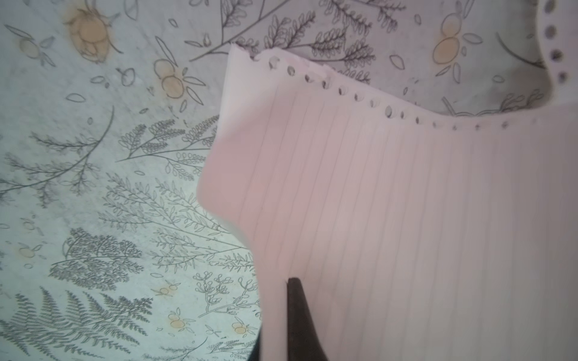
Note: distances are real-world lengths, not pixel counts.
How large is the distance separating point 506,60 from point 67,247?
0.291m

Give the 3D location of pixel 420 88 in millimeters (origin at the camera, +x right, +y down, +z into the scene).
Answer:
(77, -47, 116)

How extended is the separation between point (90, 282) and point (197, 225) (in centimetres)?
9.6

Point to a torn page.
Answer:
(407, 218)

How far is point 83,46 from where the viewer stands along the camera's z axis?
9.0 cm

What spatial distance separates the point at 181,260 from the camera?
15.4cm

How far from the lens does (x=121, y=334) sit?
0.186 m

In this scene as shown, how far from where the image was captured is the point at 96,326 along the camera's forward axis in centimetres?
17.7

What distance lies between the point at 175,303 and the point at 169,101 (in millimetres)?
160

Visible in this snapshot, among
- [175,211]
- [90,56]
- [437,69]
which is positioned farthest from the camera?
[175,211]

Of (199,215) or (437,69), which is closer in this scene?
(437,69)

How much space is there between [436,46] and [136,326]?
0.297 meters

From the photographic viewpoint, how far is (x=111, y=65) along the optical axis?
0.311 feet

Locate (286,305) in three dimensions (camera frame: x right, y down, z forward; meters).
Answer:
(0.000, 0.045, 0.076)

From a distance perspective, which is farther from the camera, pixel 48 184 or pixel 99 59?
pixel 48 184

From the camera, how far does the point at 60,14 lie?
8.4 centimetres

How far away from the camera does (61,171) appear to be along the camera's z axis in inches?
4.42

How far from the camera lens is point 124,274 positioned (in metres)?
0.153
